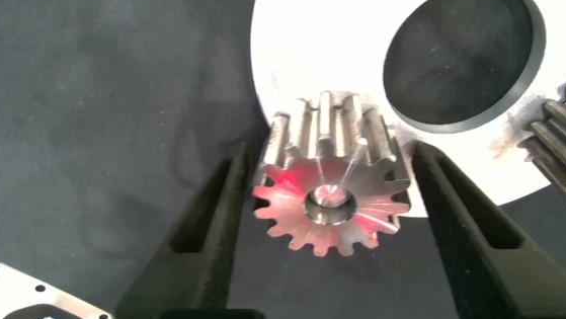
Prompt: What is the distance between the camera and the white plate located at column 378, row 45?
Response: approximately 0.106m

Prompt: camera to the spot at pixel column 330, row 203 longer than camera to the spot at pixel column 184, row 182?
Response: no

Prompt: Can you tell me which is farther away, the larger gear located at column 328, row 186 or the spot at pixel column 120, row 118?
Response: the spot at pixel column 120, row 118

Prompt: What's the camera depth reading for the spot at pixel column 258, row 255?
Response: approximately 0.181m

